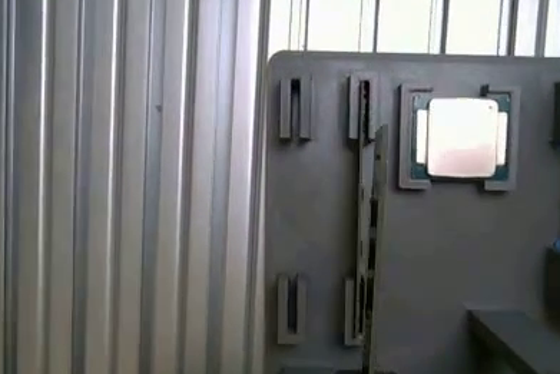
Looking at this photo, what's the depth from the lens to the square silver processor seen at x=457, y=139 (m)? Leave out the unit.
0.303

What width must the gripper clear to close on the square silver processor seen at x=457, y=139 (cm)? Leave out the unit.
4.3

